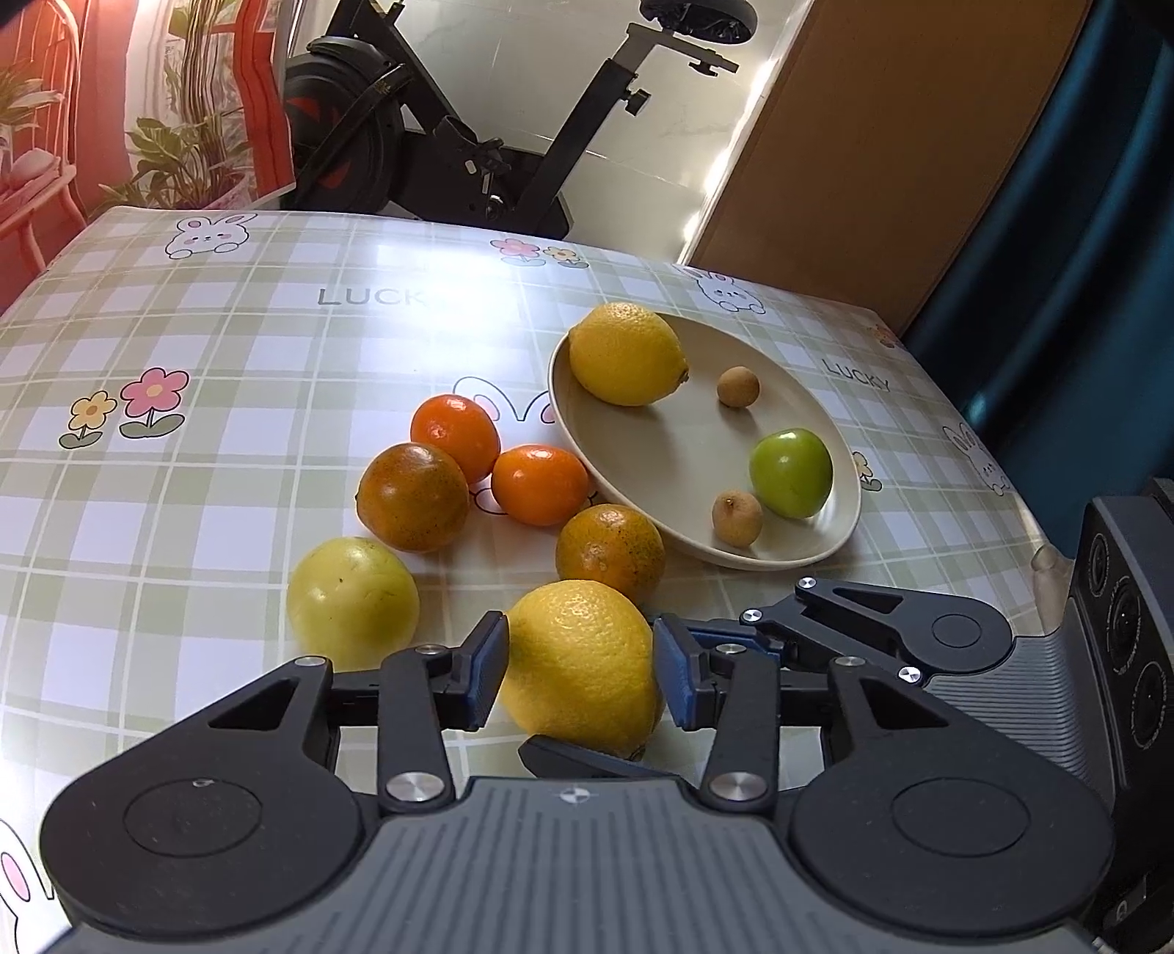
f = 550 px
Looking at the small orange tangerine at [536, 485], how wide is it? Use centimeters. 4.1 centimeters
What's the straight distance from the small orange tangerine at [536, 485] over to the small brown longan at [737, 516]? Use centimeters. 9.7 centimeters
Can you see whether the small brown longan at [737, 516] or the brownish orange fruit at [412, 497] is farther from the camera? The small brown longan
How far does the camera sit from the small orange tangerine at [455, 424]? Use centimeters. 22.5 centimeters
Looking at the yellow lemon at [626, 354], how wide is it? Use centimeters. 5.7 centimeters
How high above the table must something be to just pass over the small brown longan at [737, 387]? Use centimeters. 2.7 centimeters
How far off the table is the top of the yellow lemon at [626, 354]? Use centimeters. 5.6 centimeters
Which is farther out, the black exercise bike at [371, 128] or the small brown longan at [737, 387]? The black exercise bike
